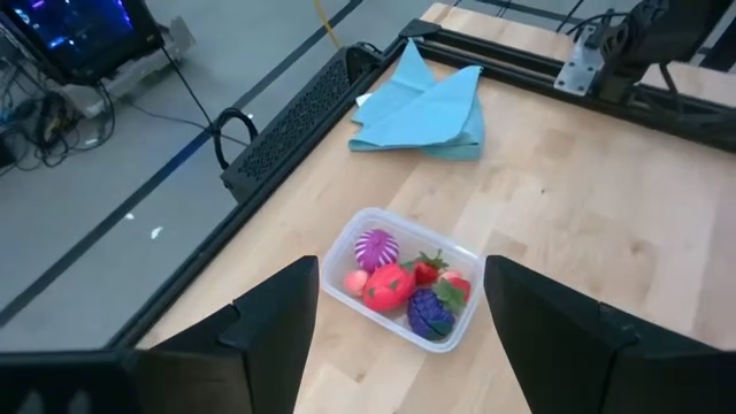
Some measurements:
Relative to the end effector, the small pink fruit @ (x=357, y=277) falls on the left.
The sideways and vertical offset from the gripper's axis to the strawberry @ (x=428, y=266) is 2.3 inches right and 6.3 inches down.
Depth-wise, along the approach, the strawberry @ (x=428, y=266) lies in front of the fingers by 11.8 inches.
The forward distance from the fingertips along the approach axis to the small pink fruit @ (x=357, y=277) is 11.5 inches.
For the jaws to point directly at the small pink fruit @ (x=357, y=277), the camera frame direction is down.
